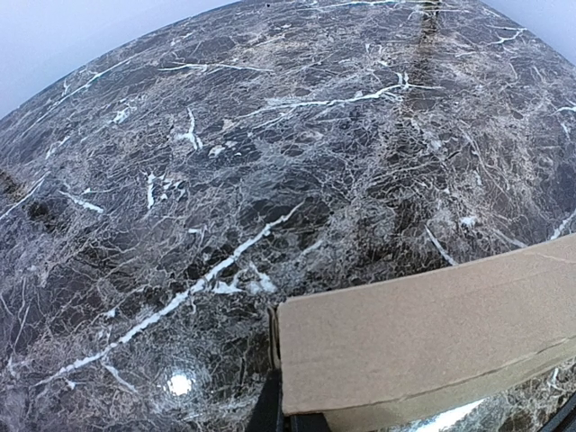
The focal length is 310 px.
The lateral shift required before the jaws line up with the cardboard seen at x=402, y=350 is 1.3 inches right.
